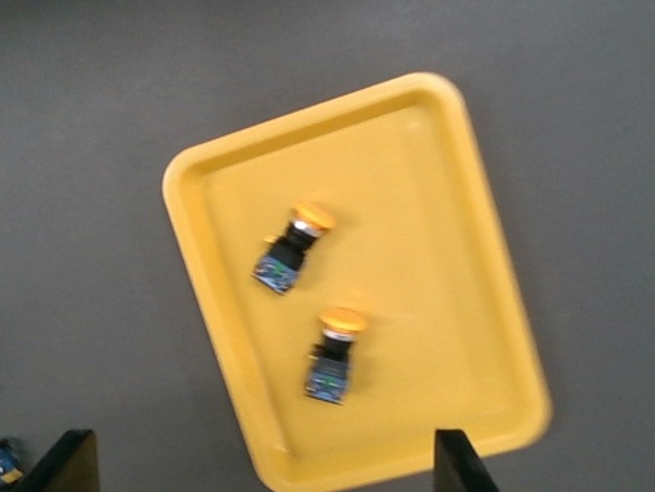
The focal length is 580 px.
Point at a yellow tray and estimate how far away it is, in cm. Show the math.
Location: (385, 155)
Edges: (301, 110), (410, 471)
Size in the image = sqrt((410 - 301)^2 + (471 - 110)^2) = 377 px
True size ≈ 33.3 cm
Distance = focal length * true size / size in the image = 580 * 33.3 / 377 = 51.2 cm
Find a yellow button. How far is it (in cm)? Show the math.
Location: (342, 320)
Edges: (321, 321), (366, 321)
Size in the image = 366 - 321 = 45 px
True size ≈ 4.1 cm
Distance = focal length * true size / size in the image = 580 * 4.1 / 45 = 52.8 cm
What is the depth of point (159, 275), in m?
0.547
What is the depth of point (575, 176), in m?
0.488
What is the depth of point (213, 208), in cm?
53.1
